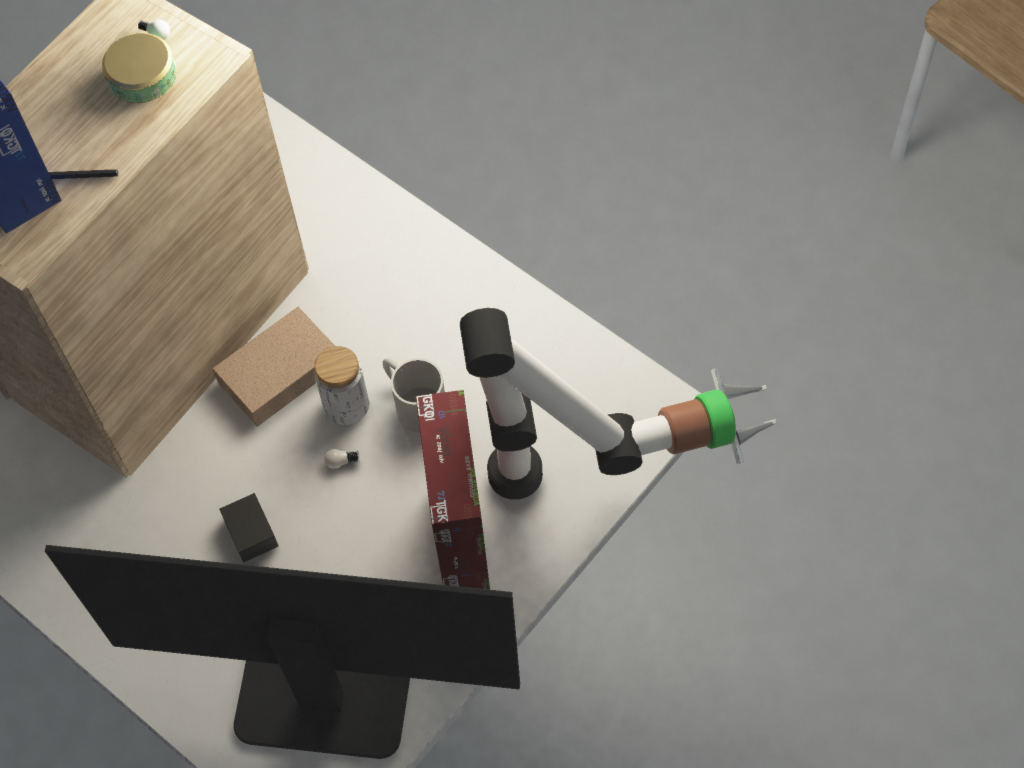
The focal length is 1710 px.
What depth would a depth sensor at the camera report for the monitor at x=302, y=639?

2.00 meters

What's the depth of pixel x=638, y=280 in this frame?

3.61 meters

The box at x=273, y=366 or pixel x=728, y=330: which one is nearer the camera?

The box at x=273, y=366

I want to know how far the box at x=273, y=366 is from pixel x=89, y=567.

0.57 meters

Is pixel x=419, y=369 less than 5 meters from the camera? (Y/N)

Y

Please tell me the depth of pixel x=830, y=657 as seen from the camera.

3.22 meters

